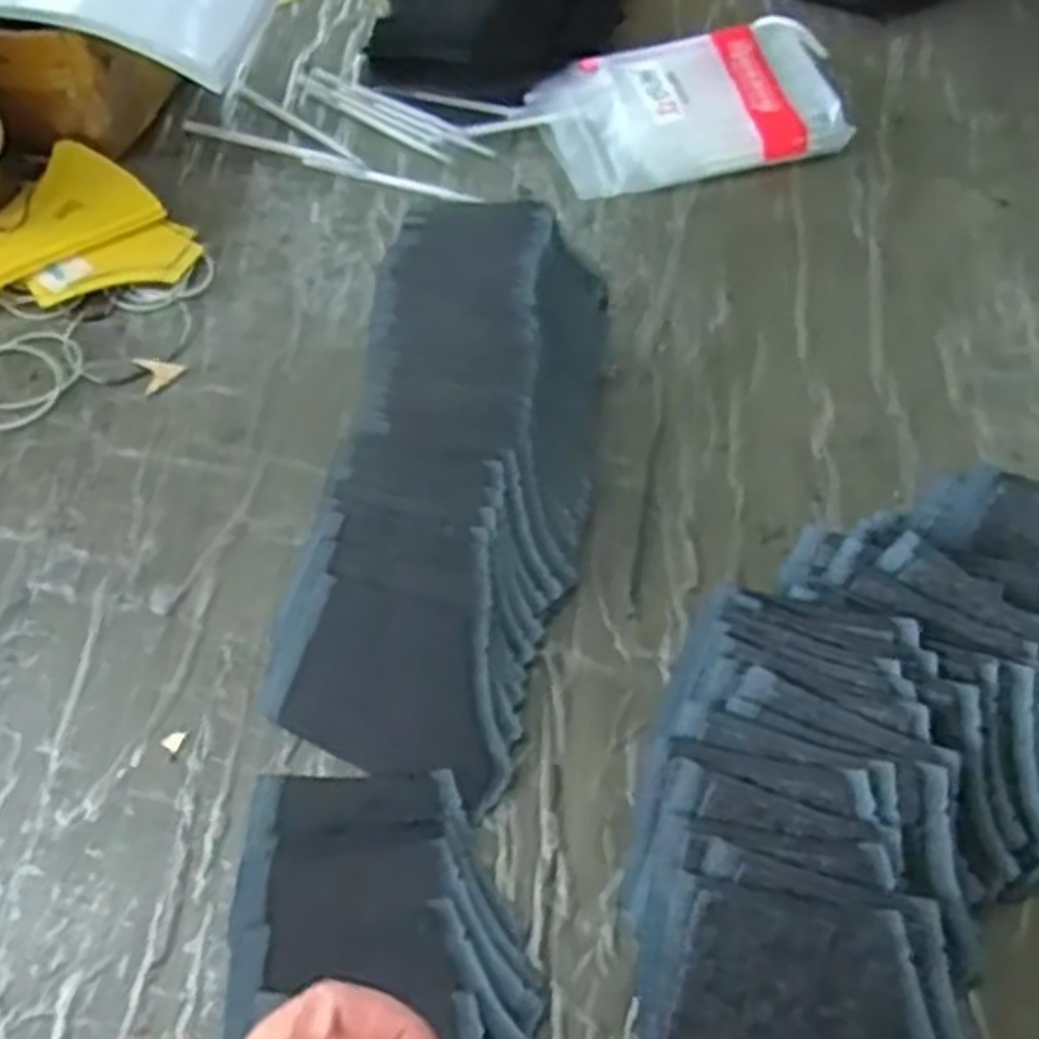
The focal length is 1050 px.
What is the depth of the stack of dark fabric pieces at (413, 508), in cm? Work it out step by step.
Opposite edges: (544, 206), (377, 774)
Physical size ≈ 26.7 cm
Size in the image = √((544 − 377)² + (774 − 206)²) = 592 px
Depth = focal length × physical size ÷ size in the image = 1050 × 26.7 ÷ 592 = 47.4 cm
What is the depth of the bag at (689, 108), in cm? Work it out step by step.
Opposite edges: (550, 145), (828, 79)
Physical size ≈ 17.0 cm
Size in the image = √((828 − 550)² + (145 − 79)²) = 286 px
Depth = focal length × physical size ÷ size in the image = 1050 × 17.0 ÷ 286 = 62.4 cm
